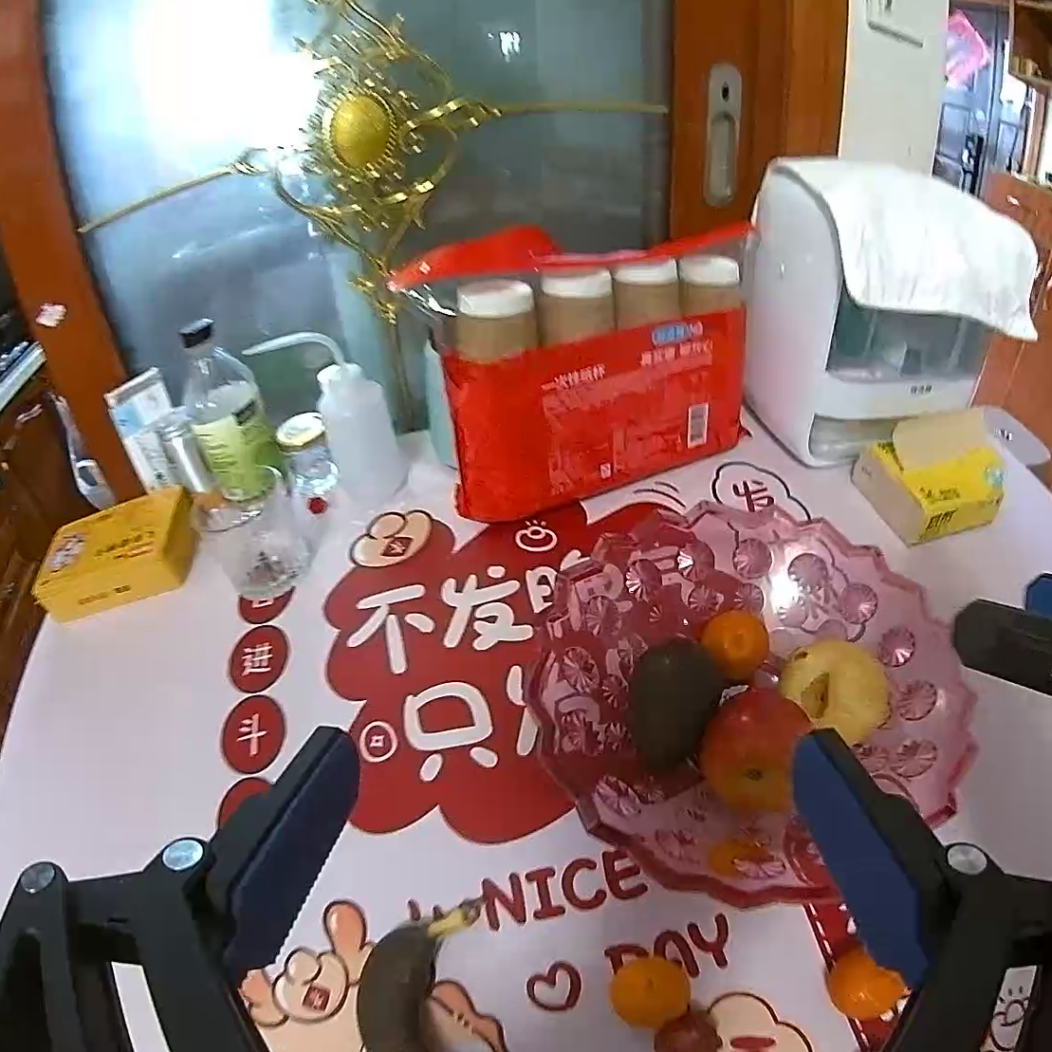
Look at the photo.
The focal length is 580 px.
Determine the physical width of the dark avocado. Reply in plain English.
To fit around the dark avocado, the fingers should spread 5.0 centimeters.
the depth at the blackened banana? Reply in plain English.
Along the camera's viewing axis, the blackened banana is 22.0 centimeters out.
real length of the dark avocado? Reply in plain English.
Physically, the dark avocado is about 7.3 centimeters in length.
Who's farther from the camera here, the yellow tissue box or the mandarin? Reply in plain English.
Depth comparison of the yellow tissue box and the mandarin: the farther is the yellow tissue box.
